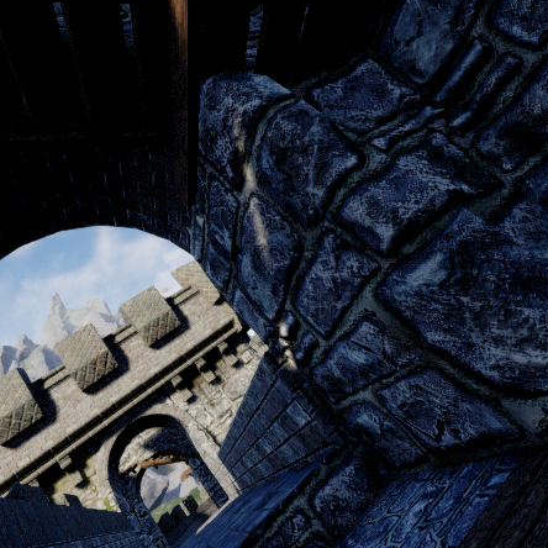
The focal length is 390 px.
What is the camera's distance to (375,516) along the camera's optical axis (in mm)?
3023

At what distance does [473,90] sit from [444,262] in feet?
5.34

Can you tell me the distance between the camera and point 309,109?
8.07ft

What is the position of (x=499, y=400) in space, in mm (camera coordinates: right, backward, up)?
(1118, -2157, -637)

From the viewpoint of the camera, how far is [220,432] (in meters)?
12.7

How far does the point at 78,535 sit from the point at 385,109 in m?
6.50

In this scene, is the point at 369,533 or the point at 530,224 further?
the point at 369,533

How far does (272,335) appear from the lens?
12.6ft

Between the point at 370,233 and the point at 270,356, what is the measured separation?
2012 mm

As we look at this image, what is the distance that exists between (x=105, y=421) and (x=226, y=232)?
10.9 meters

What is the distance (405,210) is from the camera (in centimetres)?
214

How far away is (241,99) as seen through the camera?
2.47m

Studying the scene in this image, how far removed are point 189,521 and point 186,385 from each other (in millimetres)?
15671

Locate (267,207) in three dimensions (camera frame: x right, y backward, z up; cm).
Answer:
(-6, -277, 46)

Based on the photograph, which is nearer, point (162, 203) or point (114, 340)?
point (162, 203)

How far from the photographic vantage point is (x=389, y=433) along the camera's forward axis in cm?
315

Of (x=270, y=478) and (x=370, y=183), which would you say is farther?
(x=270, y=478)

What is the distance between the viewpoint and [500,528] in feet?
5.86

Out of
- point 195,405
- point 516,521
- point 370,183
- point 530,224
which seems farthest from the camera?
point 195,405

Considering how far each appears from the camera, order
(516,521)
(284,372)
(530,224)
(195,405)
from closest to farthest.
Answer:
(516,521)
(530,224)
(284,372)
(195,405)

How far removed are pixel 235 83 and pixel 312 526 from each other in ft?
10.9

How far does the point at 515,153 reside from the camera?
285 cm

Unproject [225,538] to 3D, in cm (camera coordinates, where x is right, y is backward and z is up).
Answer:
(-53, -413, -277)
